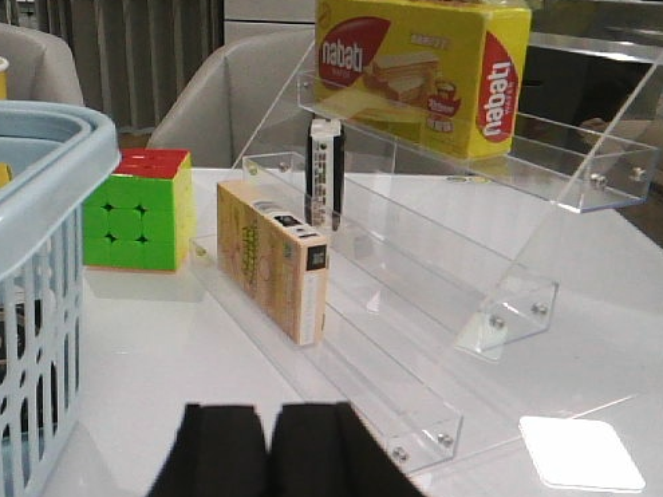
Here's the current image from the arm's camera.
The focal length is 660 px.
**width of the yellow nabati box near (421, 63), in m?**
0.093 m

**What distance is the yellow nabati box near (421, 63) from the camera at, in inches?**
17.9 in

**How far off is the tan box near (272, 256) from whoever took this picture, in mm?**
512 mm

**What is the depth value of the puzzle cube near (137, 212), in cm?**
58.5 cm

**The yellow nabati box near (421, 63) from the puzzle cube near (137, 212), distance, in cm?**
27.0 cm

